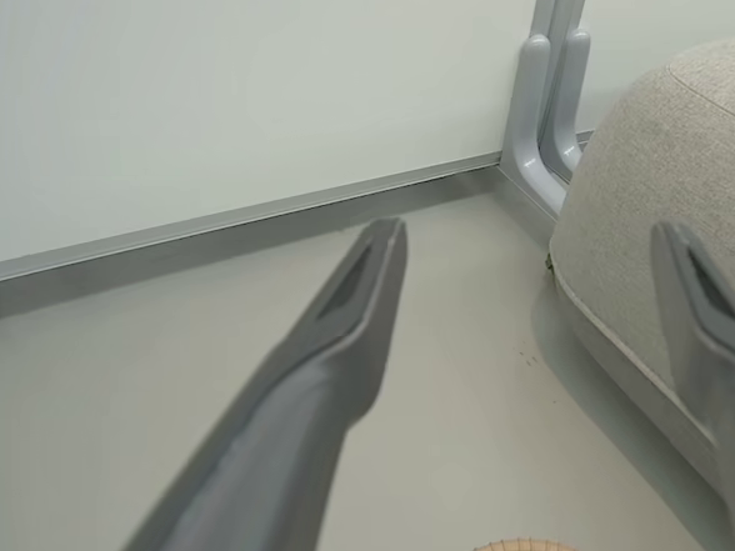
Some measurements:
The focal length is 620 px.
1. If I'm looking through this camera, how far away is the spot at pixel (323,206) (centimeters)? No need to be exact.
Roughly 78 centimeters from the viewpoint.
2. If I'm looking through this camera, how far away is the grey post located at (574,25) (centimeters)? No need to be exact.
Roughly 68 centimeters from the viewpoint.
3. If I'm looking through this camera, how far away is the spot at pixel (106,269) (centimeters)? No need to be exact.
Roughly 69 centimeters from the viewpoint.
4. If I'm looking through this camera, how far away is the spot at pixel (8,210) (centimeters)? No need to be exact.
Roughly 56 centimeters from the viewpoint.
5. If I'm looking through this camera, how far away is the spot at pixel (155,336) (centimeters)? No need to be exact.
Roughly 63 centimeters from the viewpoint.
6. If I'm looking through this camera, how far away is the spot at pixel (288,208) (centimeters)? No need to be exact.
Roughly 69 centimeters from the viewpoint.
